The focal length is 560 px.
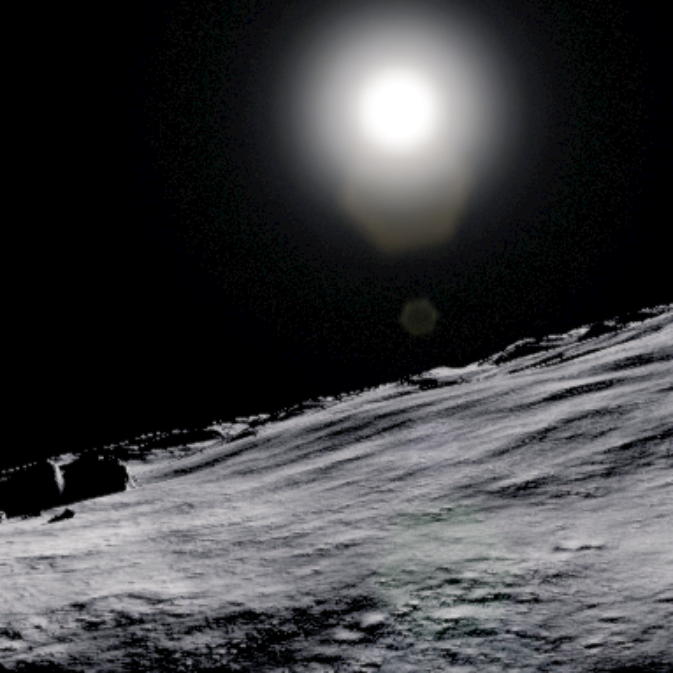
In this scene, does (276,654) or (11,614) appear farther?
(11,614)

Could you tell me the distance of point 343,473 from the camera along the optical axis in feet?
200

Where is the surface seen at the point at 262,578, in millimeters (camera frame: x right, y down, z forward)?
(-3715, 13018, 29956)

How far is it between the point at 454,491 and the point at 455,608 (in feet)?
58.3

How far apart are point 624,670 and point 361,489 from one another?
35355 mm

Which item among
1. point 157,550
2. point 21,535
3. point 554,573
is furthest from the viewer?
point 21,535

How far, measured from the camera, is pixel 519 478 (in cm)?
3590

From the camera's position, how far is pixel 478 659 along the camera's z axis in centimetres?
1636

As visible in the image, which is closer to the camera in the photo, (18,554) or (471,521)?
(471,521)

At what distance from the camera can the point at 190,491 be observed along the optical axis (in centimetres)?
8190

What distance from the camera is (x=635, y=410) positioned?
46032mm

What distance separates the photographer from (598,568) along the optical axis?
19.5 meters

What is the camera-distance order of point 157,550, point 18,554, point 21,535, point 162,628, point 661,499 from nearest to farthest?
point 661,499 < point 162,628 < point 157,550 < point 18,554 < point 21,535

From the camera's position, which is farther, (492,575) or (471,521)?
(471,521)

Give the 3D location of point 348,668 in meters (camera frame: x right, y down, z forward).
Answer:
(0.49, 11.36, 18.50)

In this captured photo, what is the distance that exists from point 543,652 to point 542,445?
1194 inches

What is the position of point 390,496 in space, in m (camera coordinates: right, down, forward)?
(4.30, 12.29, 41.57)

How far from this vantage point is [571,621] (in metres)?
16.6

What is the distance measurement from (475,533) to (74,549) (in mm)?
34509

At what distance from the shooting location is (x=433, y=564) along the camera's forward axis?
82.6 feet

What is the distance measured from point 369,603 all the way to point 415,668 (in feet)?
20.1

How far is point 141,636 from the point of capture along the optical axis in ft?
85.4

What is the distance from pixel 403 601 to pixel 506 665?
23.5 ft
